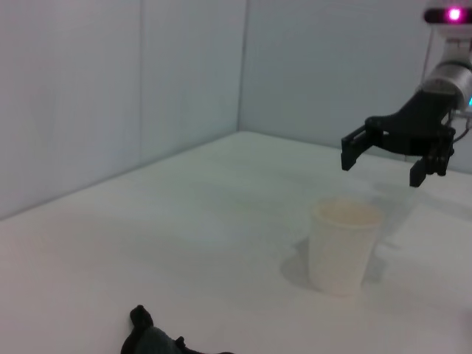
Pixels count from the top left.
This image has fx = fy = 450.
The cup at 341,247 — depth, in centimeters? Depth: 42.4cm.
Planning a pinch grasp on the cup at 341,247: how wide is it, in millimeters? About 59mm, judging by the image.
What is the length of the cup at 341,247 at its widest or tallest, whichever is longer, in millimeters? I'd guess 101mm.
